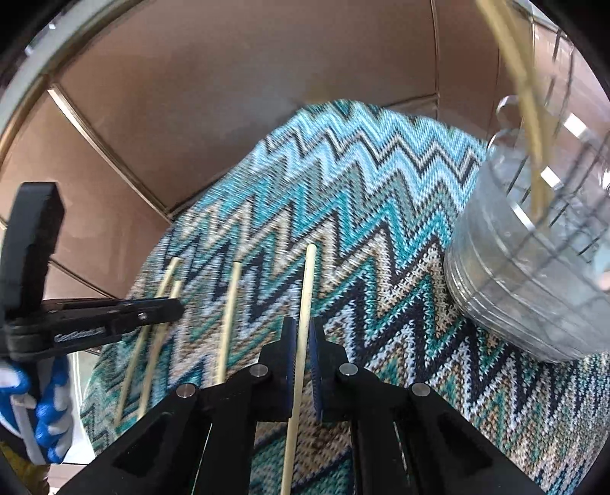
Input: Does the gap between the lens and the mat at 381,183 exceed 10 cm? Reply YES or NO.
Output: YES
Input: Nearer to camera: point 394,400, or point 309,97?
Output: Point 394,400
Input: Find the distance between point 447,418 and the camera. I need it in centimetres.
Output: Approx. 4.9 cm
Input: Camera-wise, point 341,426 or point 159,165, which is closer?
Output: Point 341,426
